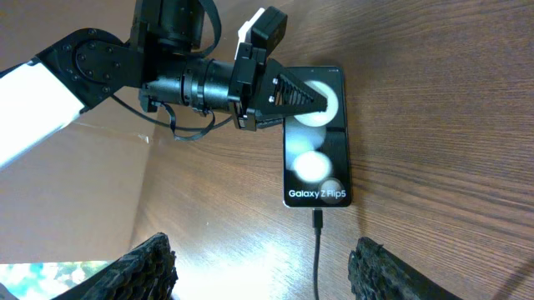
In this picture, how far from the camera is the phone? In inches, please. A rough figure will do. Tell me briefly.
12 inches.
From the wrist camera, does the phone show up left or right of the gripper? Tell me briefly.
Going by the photo, right.
